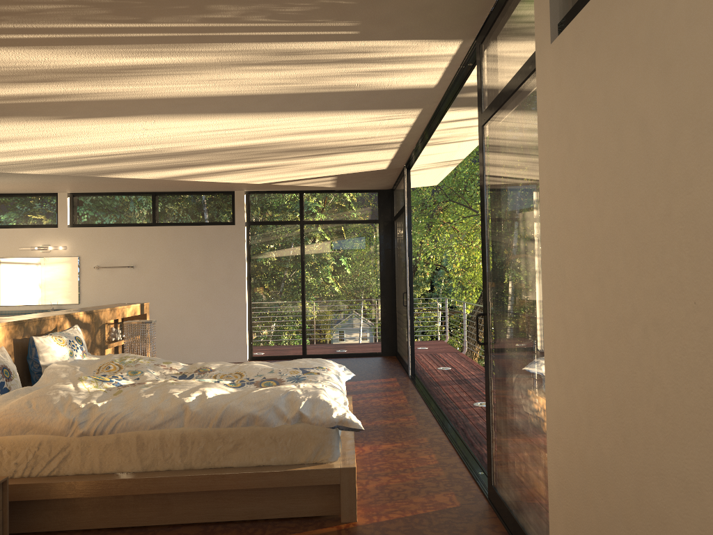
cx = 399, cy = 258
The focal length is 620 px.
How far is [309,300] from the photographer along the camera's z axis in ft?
29.8

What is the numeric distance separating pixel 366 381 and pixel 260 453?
398cm

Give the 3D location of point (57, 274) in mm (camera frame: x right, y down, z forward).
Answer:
(-4808, 232, 8648)

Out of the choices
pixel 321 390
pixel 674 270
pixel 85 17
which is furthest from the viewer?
pixel 321 390

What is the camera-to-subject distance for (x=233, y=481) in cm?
298

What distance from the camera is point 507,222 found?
110 inches

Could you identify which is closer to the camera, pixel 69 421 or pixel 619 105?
pixel 619 105

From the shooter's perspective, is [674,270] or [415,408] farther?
[415,408]

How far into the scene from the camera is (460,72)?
12.8 ft

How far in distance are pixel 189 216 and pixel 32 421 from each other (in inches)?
244

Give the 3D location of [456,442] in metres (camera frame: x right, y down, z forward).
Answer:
(0.40, 1.30, 4.35)

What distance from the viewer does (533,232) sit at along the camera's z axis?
95.4 inches

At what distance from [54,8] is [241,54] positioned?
2.93 ft

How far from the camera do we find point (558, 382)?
6.80ft

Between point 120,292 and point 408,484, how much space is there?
6.61 meters

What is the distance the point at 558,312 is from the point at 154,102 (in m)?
2.57

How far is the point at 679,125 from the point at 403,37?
6.88ft

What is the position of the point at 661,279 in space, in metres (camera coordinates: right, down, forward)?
(0.59, 0.05, 1.38)

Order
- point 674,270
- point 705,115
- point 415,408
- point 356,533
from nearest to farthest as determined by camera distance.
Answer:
point 705,115 → point 674,270 → point 356,533 → point 415,408

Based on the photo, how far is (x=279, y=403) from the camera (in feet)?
10.4

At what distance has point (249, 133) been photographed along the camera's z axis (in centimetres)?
448

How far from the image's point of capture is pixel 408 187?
743 centimetres
